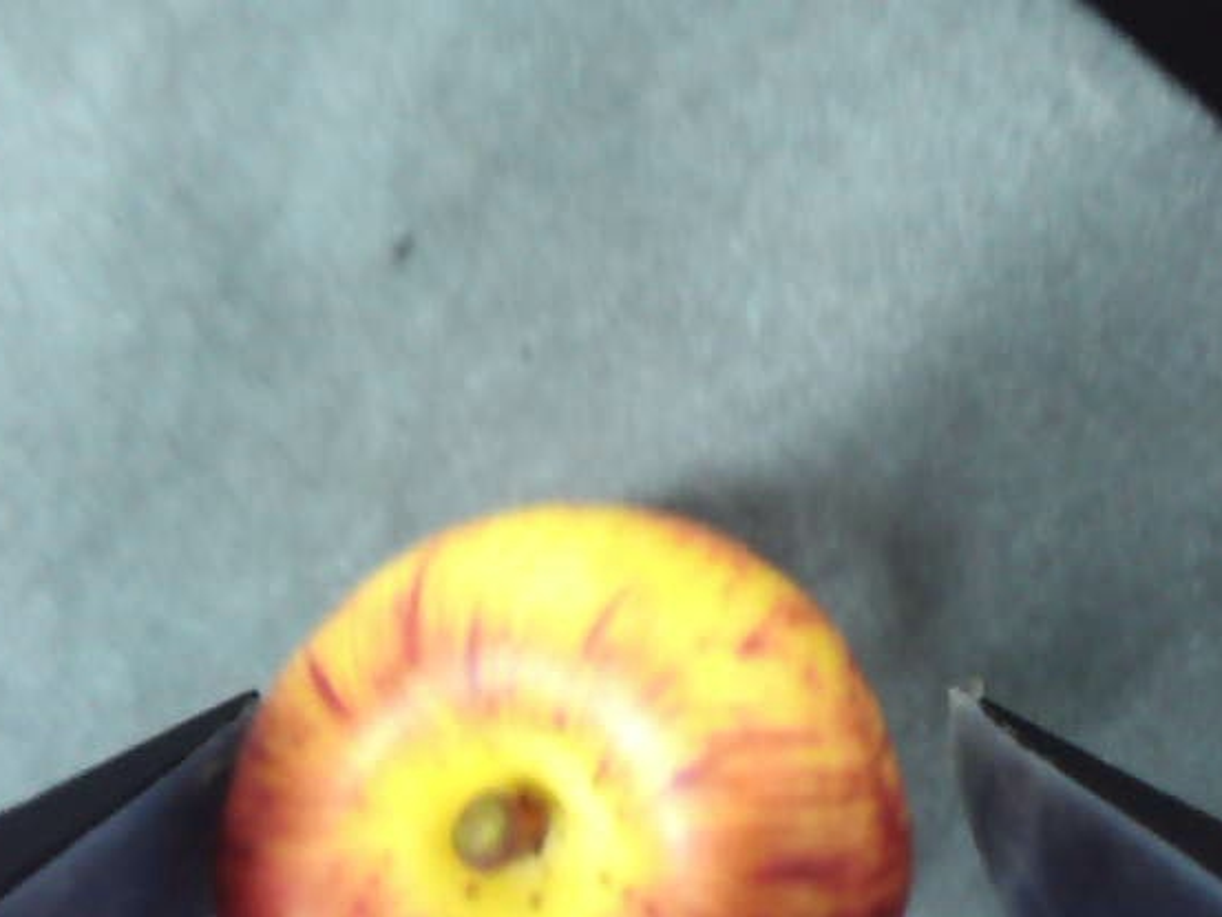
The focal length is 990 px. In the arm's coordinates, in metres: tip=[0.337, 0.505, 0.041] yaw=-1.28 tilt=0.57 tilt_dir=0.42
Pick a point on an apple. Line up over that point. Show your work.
Apple: at (564, 783)
Spot straight below the gripper: (622, 719)
Error right in the picture ≈ -0.002 m
Error up in the picture ≈ -0.006 m
Picture right, in the arm's axes = (cos(yaw), sin(yaw)) = (cos(-1.28), sin(-1.28)) = (0.287, -0.958)
Picture up, in the arm's axes = (-sin(yaw), cos(yaw)) = (0.958, 0.287)
Move = error right × picture right + error up × picture up = -0.002 × (0.287, -0.958) + (-0.006) × (0.958, 0.287) = (-0.006, 0.000) m
New position = tip + move = (0.337, 0.505) + (-0.006, 0.000) = (0.331, 0.505) m
Length of the move = √((-0.006)² + 0.000²) = 0.006 m
Lined up already (within 0.02 m)? 0.006 < 0.02, so yes
